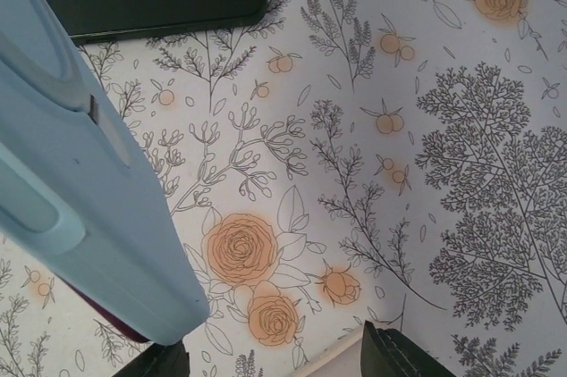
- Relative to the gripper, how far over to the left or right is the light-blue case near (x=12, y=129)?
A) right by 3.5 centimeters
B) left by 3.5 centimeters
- B) left by 3.5 centimeters
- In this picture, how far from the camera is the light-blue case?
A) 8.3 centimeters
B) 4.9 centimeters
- B) 4.9 centimeters
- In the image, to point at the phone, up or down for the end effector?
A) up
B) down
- A) up
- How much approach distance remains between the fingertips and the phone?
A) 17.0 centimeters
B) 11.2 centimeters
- A) 17.0 centimeters
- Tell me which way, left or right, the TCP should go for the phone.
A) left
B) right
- A) left
